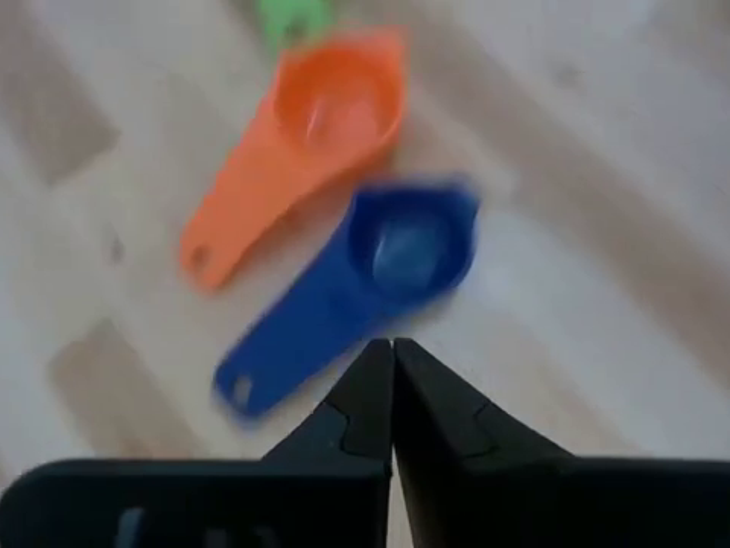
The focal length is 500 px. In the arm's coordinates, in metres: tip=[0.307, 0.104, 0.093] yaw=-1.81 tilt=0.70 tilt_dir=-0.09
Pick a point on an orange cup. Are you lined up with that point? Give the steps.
Orange cup: at (318, 139)
Going straight down, the gripper lands at: (401, 401)
Offset right in the picture ~ -0.032 m
Offset up in the picture ~ 0.110 m
Picture right, in the arm's axes = (cos(yaw), sin(yaw)) = (cos(-1.81), sin(-1.81)) = (-0.237, -0.972)
Picture up, in the arm's axes = (-sin(yaw), cos(yaw)) = (0.972, -0.237)
Move = offset right * picture right + offset up * picture up = -0.032 * (-0.237, -0.972) + 0.110 * (0.972, -0.237) = (0.115, 0.005) m
Target = tip + move = (0.307, 0.104) + (0.115, 0.005) = (0.422, 0.109) m
Length of the move = sqrt(0.115**2 + 0.005**2) = 0.115 m
Lined up (within 0.02 m)? 0.115 >= 0.02, so no
